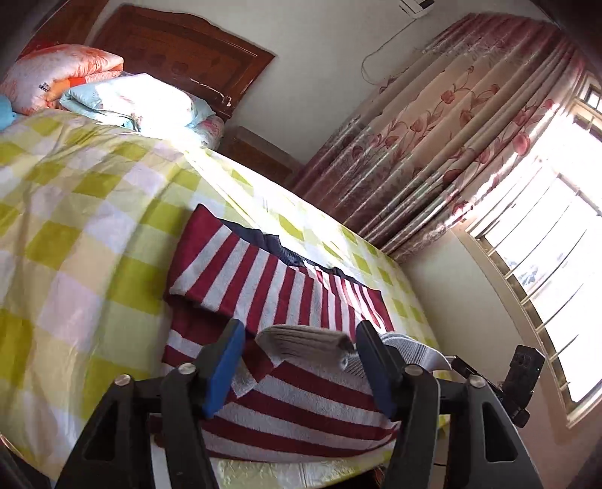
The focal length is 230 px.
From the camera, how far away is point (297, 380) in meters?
0.196

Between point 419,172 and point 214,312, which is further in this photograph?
point 419,172

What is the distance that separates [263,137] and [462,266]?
158.3cm

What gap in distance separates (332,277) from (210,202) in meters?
0.240

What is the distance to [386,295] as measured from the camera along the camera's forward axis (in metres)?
0.558

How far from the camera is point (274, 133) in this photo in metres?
1.571

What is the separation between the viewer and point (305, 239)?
46.6 centimetres

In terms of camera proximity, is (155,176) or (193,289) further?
(155,176)

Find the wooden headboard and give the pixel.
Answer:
(180, 53)

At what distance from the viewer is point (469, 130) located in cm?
62.4

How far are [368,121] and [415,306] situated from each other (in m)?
1.230

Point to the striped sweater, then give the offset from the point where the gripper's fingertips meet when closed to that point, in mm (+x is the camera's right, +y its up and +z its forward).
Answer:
[286, 399], offset (-12, -89, 52)

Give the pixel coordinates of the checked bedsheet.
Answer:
[75, 226]

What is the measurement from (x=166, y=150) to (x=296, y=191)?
54.43 inches

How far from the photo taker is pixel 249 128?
59.62 inches

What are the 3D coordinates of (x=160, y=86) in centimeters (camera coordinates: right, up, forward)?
(-63.3, 79.6, 67.5)

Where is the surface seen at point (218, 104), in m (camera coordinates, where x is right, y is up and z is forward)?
(-0.567, 1.089, 1.255)

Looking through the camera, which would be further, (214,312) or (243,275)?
(243,275)

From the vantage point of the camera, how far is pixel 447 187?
2.140ft

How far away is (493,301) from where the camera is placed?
51.8cm
